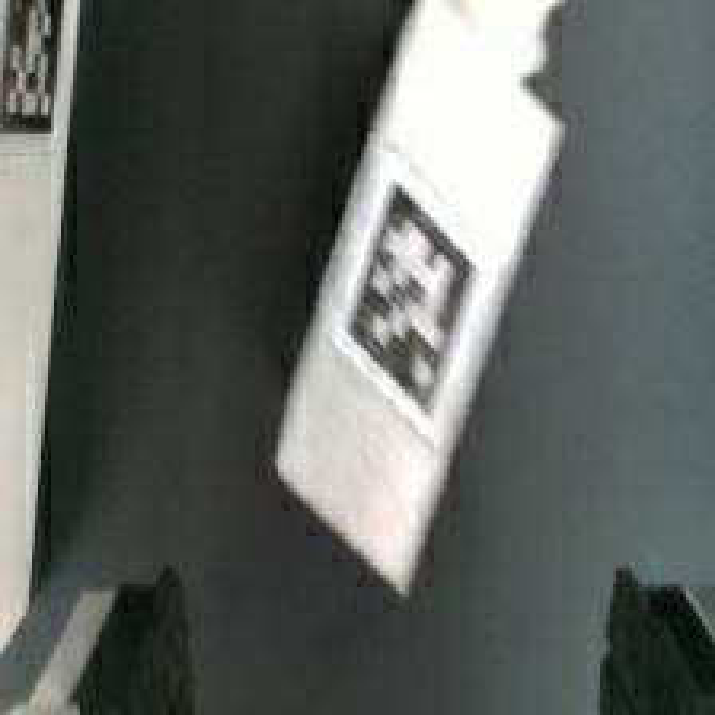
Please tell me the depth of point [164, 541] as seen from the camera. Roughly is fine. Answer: 6 in.
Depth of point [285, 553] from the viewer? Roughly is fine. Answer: Close to 6 in.
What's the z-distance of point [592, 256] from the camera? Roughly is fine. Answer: About 6 in.
